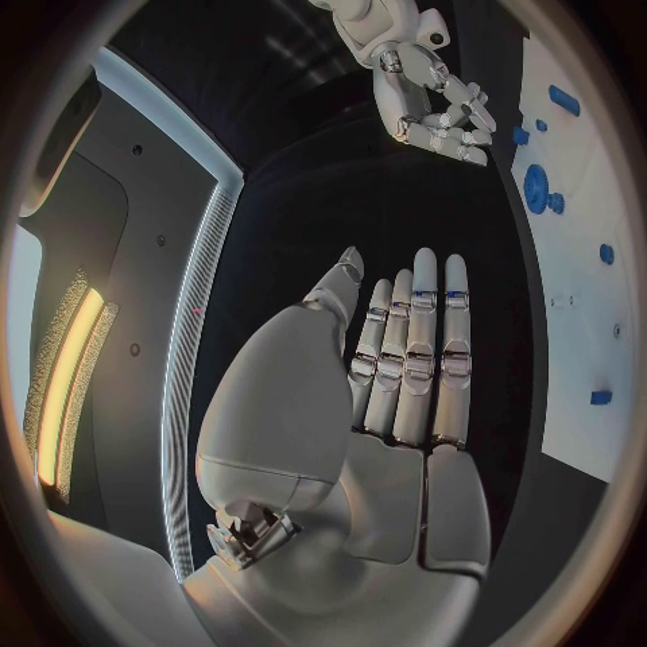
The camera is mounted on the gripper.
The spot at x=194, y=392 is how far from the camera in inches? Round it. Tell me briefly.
Maybe 42 in.
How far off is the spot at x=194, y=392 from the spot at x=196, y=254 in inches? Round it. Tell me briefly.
32 in or so.
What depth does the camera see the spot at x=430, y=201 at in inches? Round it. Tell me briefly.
Around 19 in.
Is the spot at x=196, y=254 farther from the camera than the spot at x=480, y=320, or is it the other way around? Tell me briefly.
I'd go with the spot at x=196, y=254.
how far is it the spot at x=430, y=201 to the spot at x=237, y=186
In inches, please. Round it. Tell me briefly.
That's roughly 60 in.
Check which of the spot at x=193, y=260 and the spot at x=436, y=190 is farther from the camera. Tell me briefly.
The spot at x=193, y=260, I'd say.
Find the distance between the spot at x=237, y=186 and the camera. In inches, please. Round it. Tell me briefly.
About 52 in.
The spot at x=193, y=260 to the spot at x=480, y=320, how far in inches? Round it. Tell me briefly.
They're about 64 in apart.
